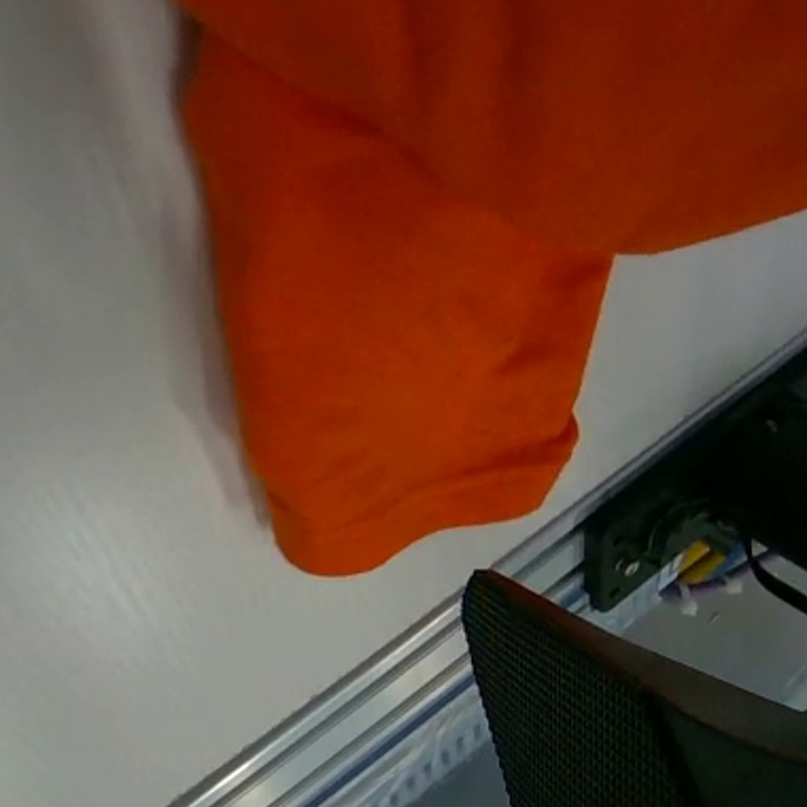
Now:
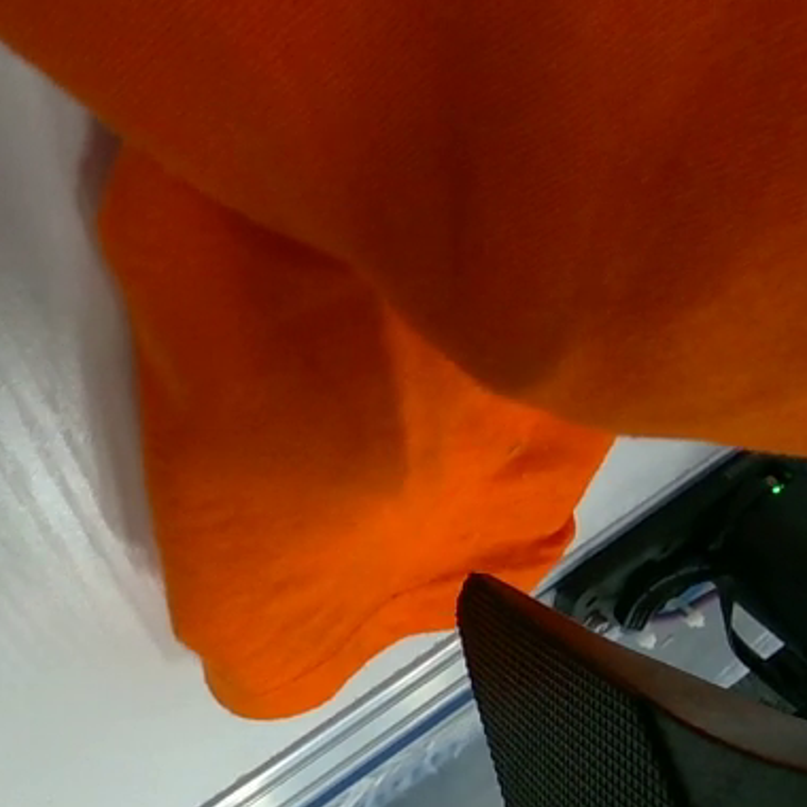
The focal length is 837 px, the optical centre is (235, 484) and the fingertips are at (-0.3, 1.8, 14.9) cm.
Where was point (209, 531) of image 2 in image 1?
[270, 356]
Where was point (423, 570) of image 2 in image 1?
[450, 460]
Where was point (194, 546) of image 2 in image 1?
[259, 368]
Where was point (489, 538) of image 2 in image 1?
[503, 436]
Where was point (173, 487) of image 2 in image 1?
[240, 319]
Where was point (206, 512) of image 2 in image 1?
[269, 338]
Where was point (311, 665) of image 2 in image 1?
[359, 514]
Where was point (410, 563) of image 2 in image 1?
[439, 451]
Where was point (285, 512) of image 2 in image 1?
[329, 348]
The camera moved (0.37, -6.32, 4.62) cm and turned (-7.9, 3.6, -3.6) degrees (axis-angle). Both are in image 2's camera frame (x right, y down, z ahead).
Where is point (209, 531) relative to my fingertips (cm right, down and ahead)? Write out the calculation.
Match in image 1: (270, 356)
Lens distortion: small
With the camera's turn undone = (270, 356) rotated by (7.9, -3.6, 3.6) degrees = (230, 236)
Disparity in y = 236 - 531 = -295 px
Pixels from centre = 236 - 484 = -248 px
Depth = (focal length * move down - pixels from centre * move ahead) / disparity = (837 * (-6.32) - (-248) * 4.62) / (-295) = (-5289.84 - (-1145.76)) / (-295) = -4144.08 / (-295) = 14.0 cm
Right of the camera = (x - centre x) * depth / focal length = (209 - 235) * 14.0 / 837 = -0.4 cm
Down from the camera = (y - centre y) * depth / focal length = (531 - 484) * 14.0 / 837 = 0.8 cm
From the fingertips = (right, down, depth) - fingertips = (-0.4, 0.8, 14.0) - (-0.3, 1.8, 14.9) = (-0.1, -1.0, -0.9) cm
If I closed now, would that point be between the fingertips? maybe
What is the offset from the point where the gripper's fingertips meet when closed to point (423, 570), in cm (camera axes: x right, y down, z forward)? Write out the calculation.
Match in image 1: (450, 460)
Lens distortion: small
With the camera's turn undone = (450, 460) rotated by (7.9, -3.6, 3.6) degrees = (402, 356)
Disparity in y = 356 - 570 = -214 px
Pixels from centre = 356 - 484 = -128 px
Depth = (focal length * move down - pixels from centre * move ahead) / disparity = (837 * (-6.32) - (-128) * 4.62) / (-214) = (-5289.84 - (-591.36)) / (-214) = -4698.48 / (-214) = 22.0 cm
Right of the camera = (x - centre x) * depth / focal length = (423 - 235) * 22.0 / 837 = 4.9 cm
Down from the camera = (y - centre y) * depth / focal length = (570 - 484) * 22.0 / 837 = 2.3 cm
From the fingertips = (right, down, depth) - fingertips = (4.9, 2.3, 22.0) - (-0.3, 1.8, 14.9) = (5.2, 0.5, 7.1) cm
If I closed now, would that point be between the fingertips? no
